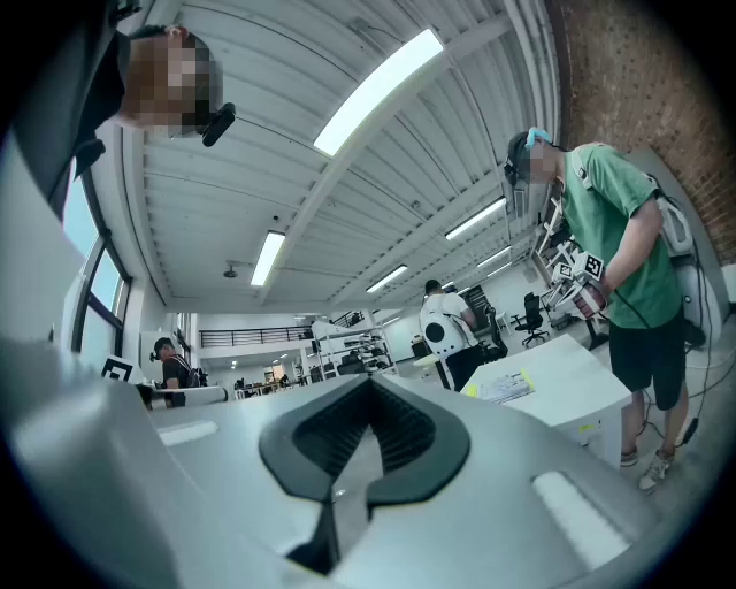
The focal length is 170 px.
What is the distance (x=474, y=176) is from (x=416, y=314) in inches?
161.99

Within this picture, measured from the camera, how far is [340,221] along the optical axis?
228.9 centimetres

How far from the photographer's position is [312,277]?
3387 millimetres

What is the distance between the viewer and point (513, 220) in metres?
3.255

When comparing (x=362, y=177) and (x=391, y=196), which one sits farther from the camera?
(x=391, y=196)

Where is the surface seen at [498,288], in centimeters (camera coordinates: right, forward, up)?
(356.3, 427.3, 4.2)

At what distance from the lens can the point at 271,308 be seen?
11.589 feet

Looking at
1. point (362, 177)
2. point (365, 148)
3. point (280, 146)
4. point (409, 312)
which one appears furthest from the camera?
point (409, 312)

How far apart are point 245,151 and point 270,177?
0.359 m

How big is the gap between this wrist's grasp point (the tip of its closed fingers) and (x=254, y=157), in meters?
1.918

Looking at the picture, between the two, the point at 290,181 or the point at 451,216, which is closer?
the point at 290,181

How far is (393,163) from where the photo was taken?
1.694 metres

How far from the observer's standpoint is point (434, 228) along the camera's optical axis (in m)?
2.910

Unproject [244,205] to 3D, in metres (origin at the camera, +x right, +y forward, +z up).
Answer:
(-1.385, 1.522, 0.915)

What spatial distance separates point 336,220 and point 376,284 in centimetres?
190.3

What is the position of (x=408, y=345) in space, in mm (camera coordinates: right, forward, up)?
(1123, 5122, -1720)

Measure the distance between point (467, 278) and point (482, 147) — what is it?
12.322ft

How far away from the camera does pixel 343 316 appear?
15.635ft

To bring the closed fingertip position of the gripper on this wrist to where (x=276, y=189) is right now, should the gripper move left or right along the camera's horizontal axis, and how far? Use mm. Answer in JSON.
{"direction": "left", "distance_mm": 987}

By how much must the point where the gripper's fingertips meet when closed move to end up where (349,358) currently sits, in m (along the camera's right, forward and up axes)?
(-0.401, 2.808, -1.155)

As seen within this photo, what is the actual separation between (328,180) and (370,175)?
1.791 ft

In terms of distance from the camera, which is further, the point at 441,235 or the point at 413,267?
the point at 413,267

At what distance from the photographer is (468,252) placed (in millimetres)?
4083

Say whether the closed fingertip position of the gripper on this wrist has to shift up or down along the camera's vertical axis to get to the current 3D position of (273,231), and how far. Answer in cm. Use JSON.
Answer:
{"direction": "up", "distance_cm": 65.7}

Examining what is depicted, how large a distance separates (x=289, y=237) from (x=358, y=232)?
3.442 ft

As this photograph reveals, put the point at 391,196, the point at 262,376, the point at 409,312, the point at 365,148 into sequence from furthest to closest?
the point at 409,312 > the point at 262,376 > the point at 391,196 > the point at 365,148

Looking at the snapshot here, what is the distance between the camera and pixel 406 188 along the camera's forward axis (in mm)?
2072
